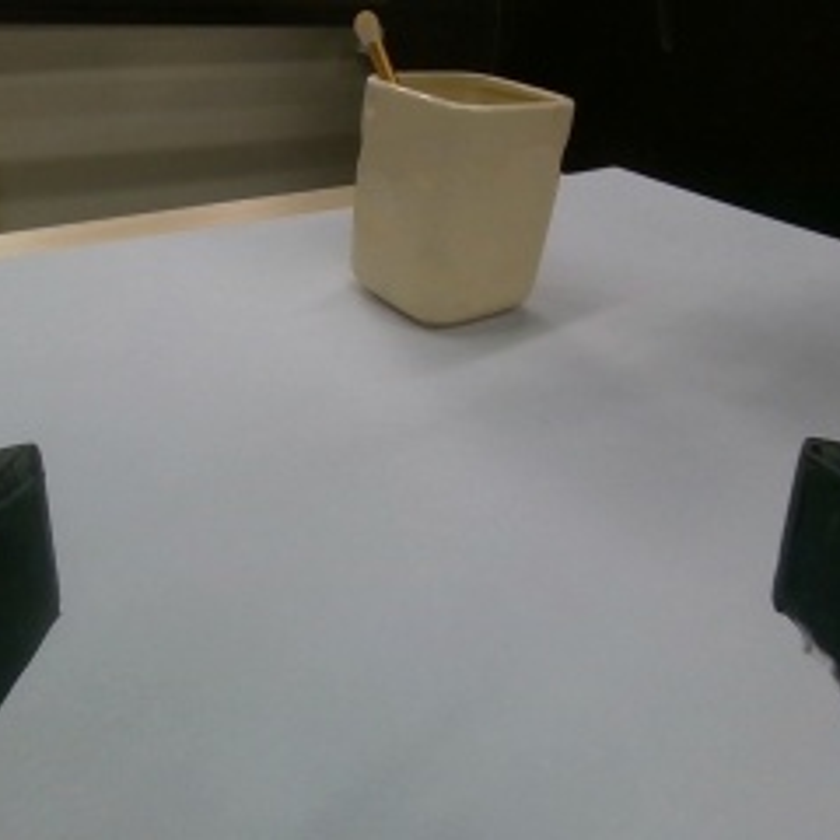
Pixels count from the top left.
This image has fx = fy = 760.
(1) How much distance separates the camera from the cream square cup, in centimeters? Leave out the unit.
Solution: 33.4
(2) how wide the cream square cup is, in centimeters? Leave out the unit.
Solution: 9.6
